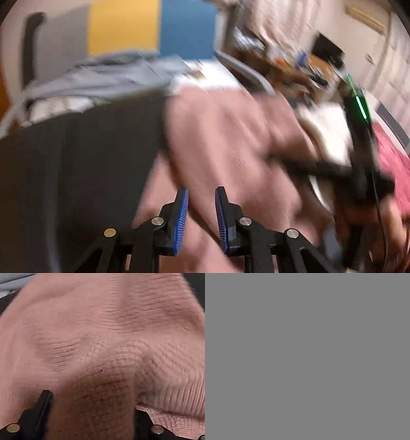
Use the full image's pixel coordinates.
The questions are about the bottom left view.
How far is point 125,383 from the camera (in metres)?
0.084

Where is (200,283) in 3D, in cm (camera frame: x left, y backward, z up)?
(-15.9, -22.7, 11.2)

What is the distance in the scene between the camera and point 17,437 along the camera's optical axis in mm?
68

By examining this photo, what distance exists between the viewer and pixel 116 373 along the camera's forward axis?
0.280 ft

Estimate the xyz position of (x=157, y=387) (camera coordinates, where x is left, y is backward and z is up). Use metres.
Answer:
(-0.032, -0.097, -0.018)

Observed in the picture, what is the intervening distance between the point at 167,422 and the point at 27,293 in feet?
0.680

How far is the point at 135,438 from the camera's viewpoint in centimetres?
7.7

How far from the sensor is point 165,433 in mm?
74

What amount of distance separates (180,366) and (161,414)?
0.111 feet

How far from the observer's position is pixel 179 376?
95mm

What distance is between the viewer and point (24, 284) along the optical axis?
550 mm

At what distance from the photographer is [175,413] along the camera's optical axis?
0.104 m

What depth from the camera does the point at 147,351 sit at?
9.4 centimetres

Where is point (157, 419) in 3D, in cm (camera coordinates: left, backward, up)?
(-3.6, -10.4, -4.1)
